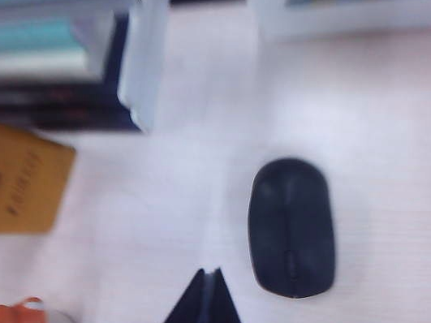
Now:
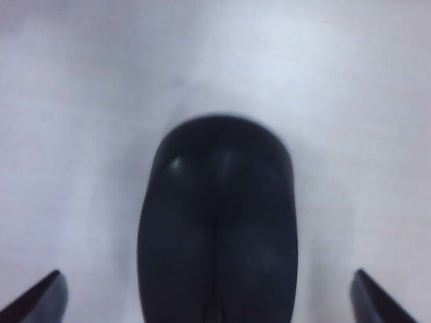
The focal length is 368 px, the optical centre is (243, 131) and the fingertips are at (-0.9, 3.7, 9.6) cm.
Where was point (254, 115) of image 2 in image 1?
[304, 156]
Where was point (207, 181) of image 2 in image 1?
[281, 190]
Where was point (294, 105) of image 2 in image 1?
[326, 149]
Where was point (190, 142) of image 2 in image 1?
[271, 171]
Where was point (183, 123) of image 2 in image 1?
[267, 165]
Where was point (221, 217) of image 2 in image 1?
[290, 208]
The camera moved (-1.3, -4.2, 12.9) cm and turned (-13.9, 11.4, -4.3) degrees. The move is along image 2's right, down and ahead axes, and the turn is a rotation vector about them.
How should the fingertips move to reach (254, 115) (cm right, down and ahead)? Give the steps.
Same point in image 1: (304, 156)
Lens distortion: small
With the camera's turn undone = (304, 156) rotated by (13.9, -11.4, 4.3) degrees = (232, 68)
Disparity in y = 68 - 115 = -47 px
Pixels from centre = 68 - 131 = -63 px
Depth = (focal length · move down - pixels from centre · move ahead) / disparity = (368 · (-4.2) - (-63) · 12.9) / (-47) = (-1545.6 - (-812.7)) / (-47) = -732.9 / (-47) = 15.6 cm
Right of the camera = (x - centre x) · depth / focal length = (254 - 243) · 15.6 / 368 = 0.5 cm
Down from the camera = (y - centre y) · depth / focal length = (115 - 131) · 15.6 / 368 = -0.7 cm
From the fingertips = (right, down, depth) - fingertips = (0.5, -0.7, 15.6) - (-0.9, 3.7, 9.6) = (1.4, -4.4, 6.0) cm
If I closed now, would that point be between the fingertips? no
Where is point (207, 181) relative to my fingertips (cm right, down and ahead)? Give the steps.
Same point in image 1: (281, 190)
Lens distortion: small
With the camera's turn undone = (281, 190) rotated by (13.9, -11.4, 4.3) degrees = (206, 100)
Disparity in y = 100 - 181 = -81 px
Pixels from centre = 100 - 131 = -31 px
Depth = (focal length · move down - pixels from centre · move ahead) / disparity = (368 · (-4.2) - (-31) · 12.9) / (-81) = (-1545.6 - (-399.9)) / (-81) = -1145.7 / (-81) = 14.1 cm
Right of the camera = (x - centre x) · depth / focal length = (207 - 243) · 14.1 / 368 = -1.4 cm
Down from the camera = (y - centre y) · depth / focal length = (181 - 131) · 14.1 / 368 = 1.9 cm
From the fingertips = (right, down, depth) - fingertips = (-1.4, 1.9, 14.1) - (-0.9, 3.7, 9.6) = (-0.5, -1.8, 4.5) cm
If I closed now, would that point be between the fingertips? no
